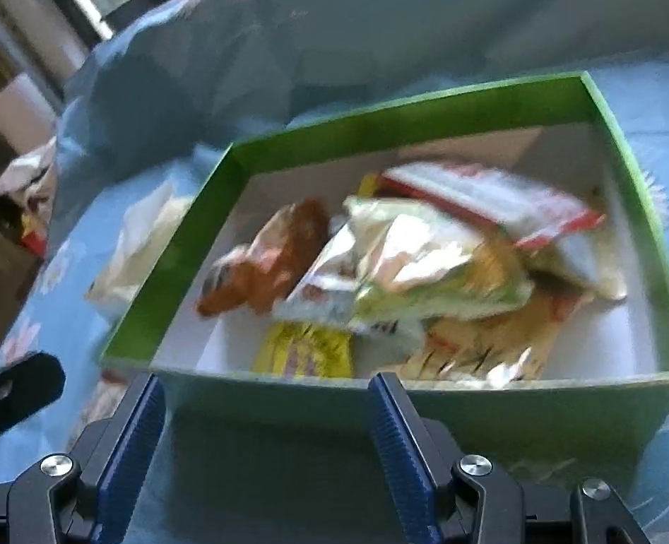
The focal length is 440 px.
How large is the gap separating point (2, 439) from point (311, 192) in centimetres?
35.4

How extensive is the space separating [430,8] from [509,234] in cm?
34.9

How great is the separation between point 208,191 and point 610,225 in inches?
10.57

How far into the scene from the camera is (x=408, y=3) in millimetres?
408

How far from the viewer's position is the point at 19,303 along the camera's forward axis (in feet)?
4.69

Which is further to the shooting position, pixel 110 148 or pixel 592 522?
pixel 110 148

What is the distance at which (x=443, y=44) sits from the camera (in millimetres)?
414

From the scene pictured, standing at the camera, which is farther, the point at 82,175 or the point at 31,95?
the point at 31,95

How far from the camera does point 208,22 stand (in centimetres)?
48.1

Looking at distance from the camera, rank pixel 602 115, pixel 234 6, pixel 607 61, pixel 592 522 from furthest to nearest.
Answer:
1. pixel 234 6
2. pixel 607 61
3. pixel 602 115
4. pixel 592 522

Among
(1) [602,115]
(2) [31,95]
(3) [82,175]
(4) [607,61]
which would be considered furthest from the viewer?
(2) [31,95]

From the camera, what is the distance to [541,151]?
26.0 cm

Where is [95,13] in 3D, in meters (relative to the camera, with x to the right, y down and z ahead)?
(-0.738, -0.848, 1.073)

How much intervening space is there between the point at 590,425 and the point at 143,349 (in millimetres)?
232

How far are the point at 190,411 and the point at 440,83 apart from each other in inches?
14.43

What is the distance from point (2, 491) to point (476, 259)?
0.18m

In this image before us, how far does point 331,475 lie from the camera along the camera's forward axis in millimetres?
195

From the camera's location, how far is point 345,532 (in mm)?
172

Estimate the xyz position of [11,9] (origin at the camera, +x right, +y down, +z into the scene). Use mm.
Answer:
(-943, -816, 871)

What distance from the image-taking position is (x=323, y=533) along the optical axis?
0.572 feet

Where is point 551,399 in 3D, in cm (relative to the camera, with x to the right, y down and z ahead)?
(6.8, 3.8, 11.9)

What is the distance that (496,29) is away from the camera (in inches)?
15.23
